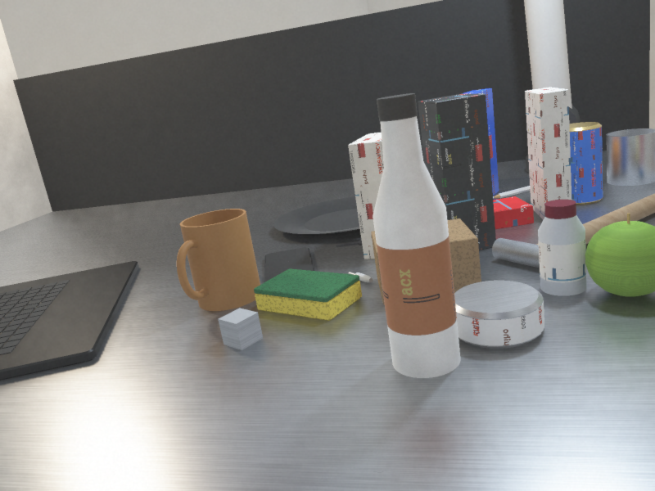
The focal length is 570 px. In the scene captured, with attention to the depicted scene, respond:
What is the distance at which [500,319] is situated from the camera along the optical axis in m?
0.495

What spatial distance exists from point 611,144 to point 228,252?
69.3cm

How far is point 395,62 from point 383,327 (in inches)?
35.62

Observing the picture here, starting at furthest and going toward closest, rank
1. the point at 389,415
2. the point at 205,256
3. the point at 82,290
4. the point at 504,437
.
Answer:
the point at 82,290, the point at 205,256, the point at 389,415, the point at 504,437

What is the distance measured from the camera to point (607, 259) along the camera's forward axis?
543 mm

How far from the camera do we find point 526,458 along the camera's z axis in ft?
1.205

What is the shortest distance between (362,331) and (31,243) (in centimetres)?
98.4

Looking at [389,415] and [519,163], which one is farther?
[519,163]

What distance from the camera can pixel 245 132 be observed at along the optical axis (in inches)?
57.46

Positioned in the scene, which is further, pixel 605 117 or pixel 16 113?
pixel 16 113

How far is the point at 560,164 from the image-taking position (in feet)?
2.664

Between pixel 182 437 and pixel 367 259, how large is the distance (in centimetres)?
41.5

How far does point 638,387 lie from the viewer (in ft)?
1.383

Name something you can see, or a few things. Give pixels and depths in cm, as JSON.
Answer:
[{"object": "bottle", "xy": [413, 250], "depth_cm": 44.6}, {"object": "pencil", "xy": [512, 192], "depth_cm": 102.0}, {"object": "can", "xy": [499, 313], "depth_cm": 49.7}, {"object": "box", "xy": [460, 159], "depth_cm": 72.9}]

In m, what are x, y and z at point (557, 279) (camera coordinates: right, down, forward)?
(0.239, 0.035, 0.588)

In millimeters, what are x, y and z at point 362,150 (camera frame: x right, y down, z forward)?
(46, -126, 755)

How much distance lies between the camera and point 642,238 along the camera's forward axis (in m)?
0.532

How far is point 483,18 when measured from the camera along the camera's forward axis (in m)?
1.254
